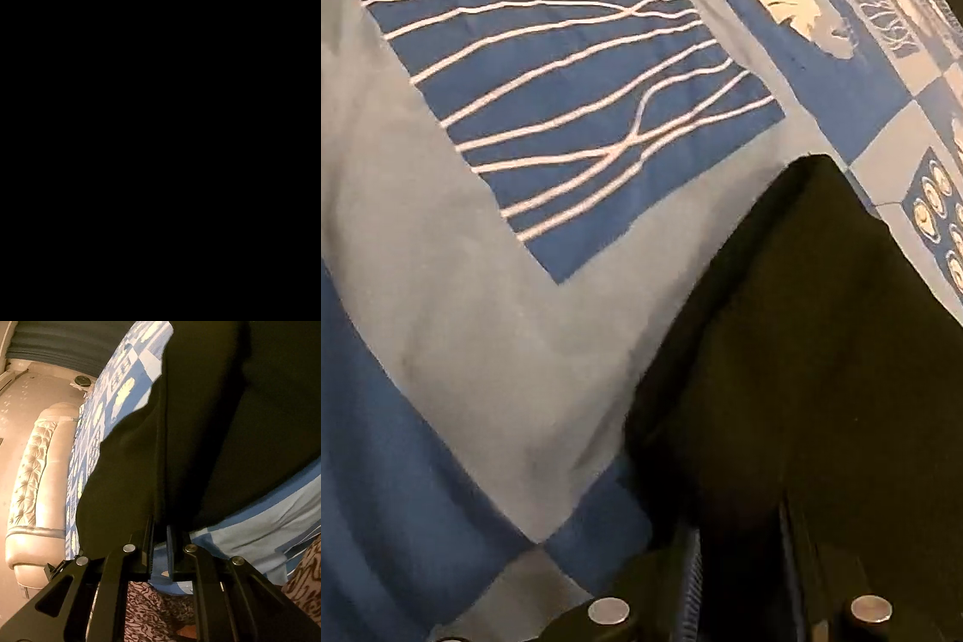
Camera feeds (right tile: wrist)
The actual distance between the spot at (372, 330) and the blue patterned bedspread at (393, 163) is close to 40 mm.
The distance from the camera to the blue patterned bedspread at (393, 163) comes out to 110 mm.
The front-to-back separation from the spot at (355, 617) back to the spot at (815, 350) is 82 mm.
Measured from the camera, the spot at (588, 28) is 168 mm away.
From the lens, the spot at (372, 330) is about 100 mm away.
